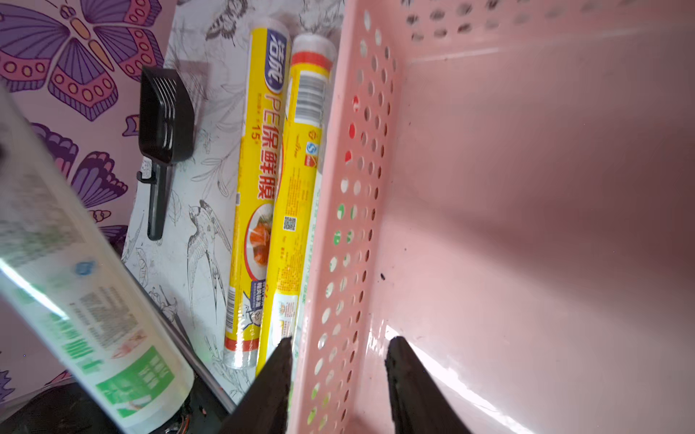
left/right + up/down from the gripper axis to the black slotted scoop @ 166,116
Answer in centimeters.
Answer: 23.1 centimeters to the left; 5.1 centimeters up
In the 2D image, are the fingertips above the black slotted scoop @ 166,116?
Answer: no
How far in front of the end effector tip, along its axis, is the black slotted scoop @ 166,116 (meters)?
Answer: 0.272 meters
